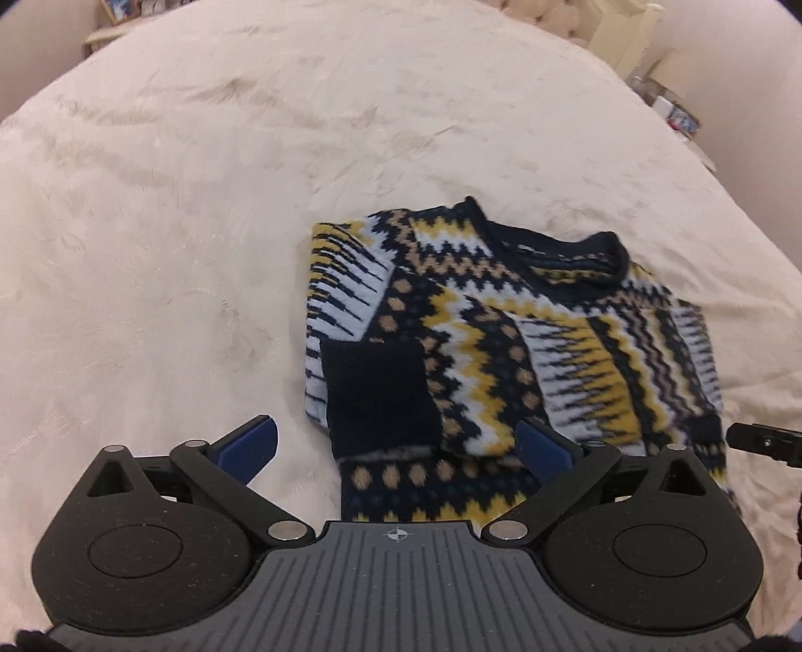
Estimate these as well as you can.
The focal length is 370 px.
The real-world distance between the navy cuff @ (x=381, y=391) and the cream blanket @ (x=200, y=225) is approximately 7.6 in.
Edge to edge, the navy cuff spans 2.5 in.
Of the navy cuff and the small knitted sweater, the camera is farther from the small knitted sweater.
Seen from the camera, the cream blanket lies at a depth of 10.0 in.
